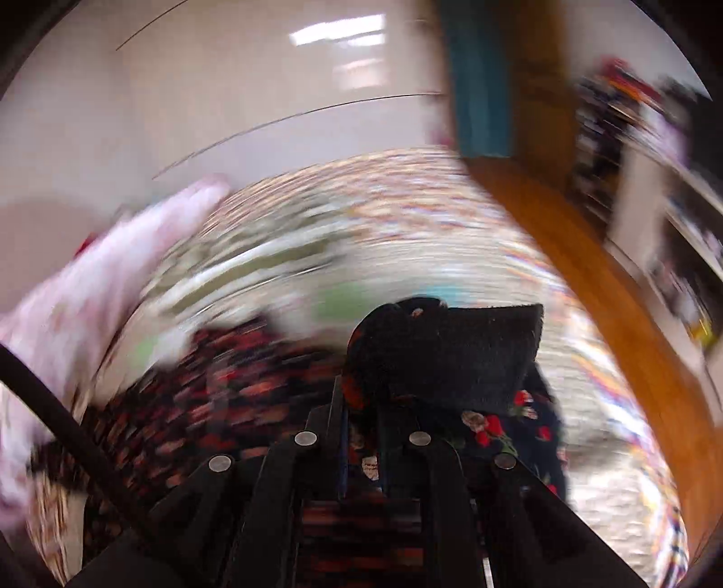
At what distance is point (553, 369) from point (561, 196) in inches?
94.47

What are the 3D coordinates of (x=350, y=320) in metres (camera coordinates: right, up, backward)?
(-0.011, -0.017, -0.382)

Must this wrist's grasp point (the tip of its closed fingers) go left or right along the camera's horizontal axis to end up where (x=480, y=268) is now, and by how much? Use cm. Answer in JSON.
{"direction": "right", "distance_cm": 19.9}

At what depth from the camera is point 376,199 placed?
0.70 m

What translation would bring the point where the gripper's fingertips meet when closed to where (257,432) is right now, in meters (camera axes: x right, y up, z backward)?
(-0.109, -0.096, -0.132)

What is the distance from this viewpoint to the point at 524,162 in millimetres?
2143

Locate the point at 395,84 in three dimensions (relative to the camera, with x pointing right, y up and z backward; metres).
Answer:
(0.261, 1.576, -1.490)

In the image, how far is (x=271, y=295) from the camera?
1.514 ft

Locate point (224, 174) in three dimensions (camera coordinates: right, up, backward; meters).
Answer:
(-0.981, 0.972, -1.691)

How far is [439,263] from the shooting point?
0.45m

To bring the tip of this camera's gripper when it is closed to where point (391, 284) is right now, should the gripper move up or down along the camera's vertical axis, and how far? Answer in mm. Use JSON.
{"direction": "up", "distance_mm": 73}

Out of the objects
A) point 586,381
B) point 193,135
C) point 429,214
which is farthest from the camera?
point 193,135

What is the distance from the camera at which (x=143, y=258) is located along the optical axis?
563 millimetres

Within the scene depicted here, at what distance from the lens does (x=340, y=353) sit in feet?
1.09

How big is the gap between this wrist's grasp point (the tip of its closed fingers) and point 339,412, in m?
0.04

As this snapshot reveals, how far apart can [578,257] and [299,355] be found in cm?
167.8

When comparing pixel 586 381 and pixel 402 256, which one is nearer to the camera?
pixel 586 381

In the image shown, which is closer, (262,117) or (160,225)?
(160,225)

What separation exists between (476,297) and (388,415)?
333 millimetres

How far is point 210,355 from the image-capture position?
1.183 feet

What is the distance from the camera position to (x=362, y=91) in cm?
148.5

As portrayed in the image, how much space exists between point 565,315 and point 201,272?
58.2 centimetres

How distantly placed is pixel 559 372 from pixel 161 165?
2433 mm

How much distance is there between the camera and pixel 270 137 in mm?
1594

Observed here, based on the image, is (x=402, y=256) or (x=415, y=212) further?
(x=415, y=212)

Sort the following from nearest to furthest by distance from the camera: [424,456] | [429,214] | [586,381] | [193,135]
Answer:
[424,456] → [586,381] → [429,214] → [193,135]

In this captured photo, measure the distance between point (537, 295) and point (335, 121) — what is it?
5.934ft
